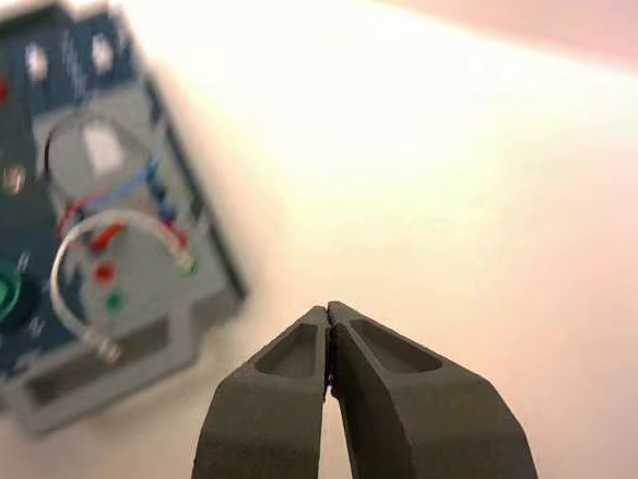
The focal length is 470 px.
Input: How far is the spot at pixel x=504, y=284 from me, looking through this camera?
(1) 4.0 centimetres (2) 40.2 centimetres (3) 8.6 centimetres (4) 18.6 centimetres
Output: (2)
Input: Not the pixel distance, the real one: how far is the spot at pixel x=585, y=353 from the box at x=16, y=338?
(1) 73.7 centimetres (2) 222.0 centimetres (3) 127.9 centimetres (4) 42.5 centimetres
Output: (4)
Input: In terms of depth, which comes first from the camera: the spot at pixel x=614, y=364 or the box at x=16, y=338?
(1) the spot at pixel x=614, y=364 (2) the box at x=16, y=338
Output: (2)
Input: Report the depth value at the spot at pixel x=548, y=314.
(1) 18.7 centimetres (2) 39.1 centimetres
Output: (2)
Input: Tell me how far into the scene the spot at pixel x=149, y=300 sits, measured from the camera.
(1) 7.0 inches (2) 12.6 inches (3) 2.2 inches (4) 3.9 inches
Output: (2)
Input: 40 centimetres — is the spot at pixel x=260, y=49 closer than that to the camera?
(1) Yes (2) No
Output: (2)
